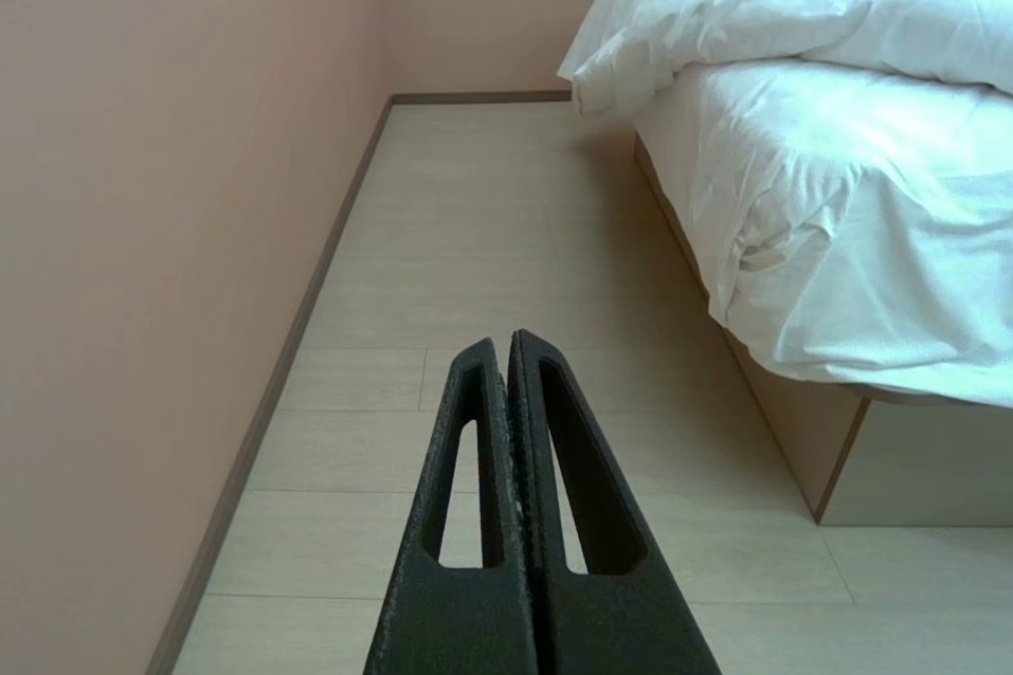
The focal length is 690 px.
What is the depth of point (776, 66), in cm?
86.5
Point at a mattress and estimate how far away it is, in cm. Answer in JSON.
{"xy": [896, 202], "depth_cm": 67.4}
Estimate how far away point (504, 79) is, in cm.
279.5
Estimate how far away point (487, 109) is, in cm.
272.2
